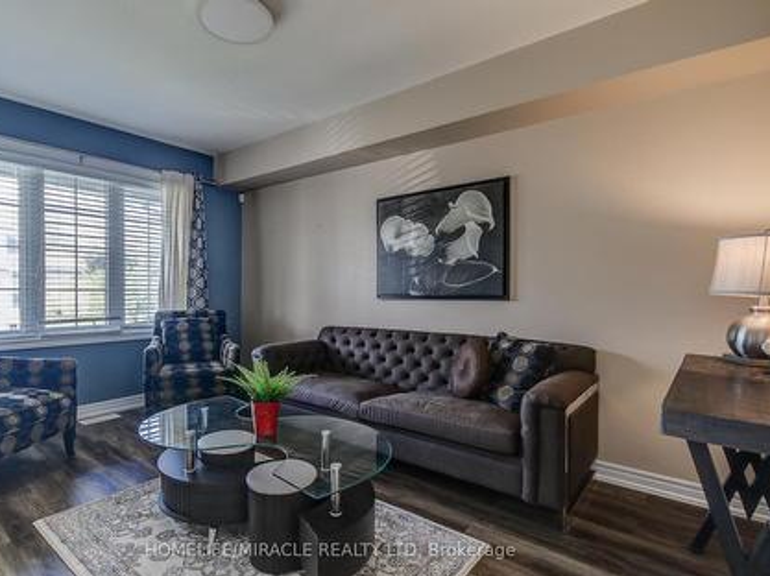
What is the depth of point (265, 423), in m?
2.09
